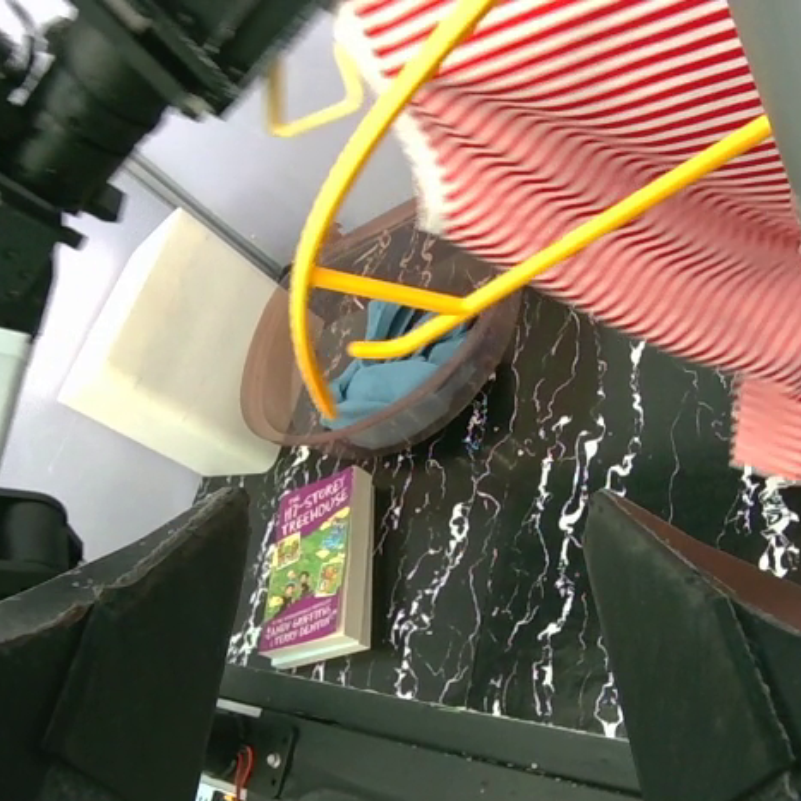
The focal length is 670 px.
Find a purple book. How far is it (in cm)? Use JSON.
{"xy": [321, 549], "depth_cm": 75.3}
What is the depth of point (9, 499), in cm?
51.7
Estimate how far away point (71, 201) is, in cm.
37.2
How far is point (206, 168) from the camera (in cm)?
106.6
